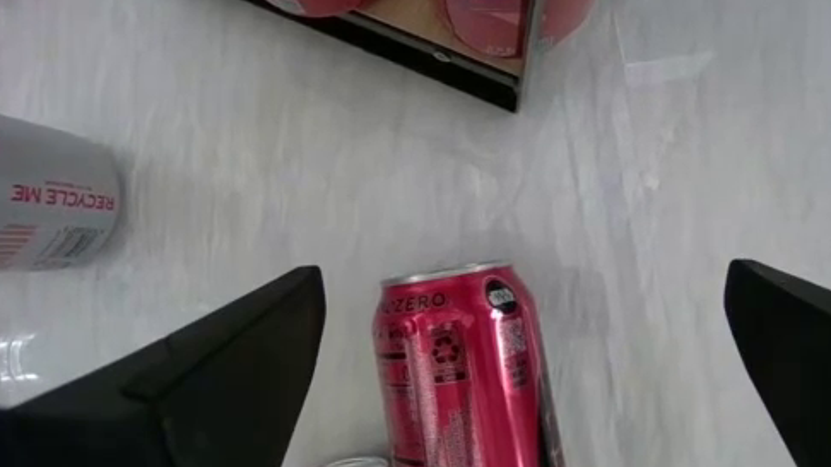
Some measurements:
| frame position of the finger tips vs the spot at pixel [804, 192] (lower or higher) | lower |
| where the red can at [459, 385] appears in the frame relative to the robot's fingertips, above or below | below |
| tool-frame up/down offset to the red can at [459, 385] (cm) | 6.5 down |
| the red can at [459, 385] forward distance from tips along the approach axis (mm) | 56 |
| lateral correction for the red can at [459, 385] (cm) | 1.5 left |
